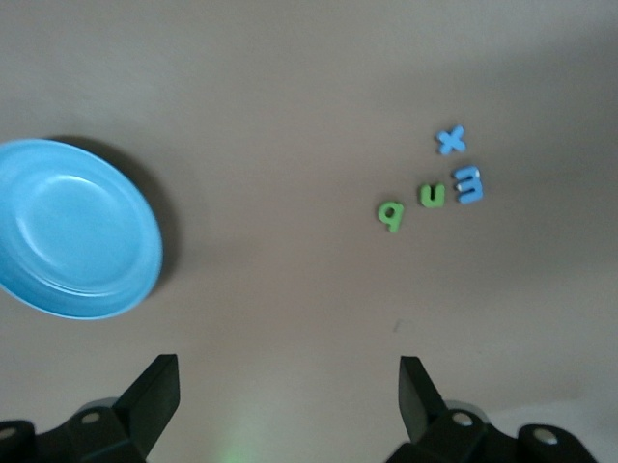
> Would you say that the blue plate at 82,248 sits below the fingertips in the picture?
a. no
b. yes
a. no
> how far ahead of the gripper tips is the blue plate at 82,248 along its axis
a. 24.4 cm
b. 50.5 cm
a. 24.4 cm
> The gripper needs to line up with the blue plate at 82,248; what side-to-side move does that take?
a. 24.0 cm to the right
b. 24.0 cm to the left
b. 24.0 cm to the left
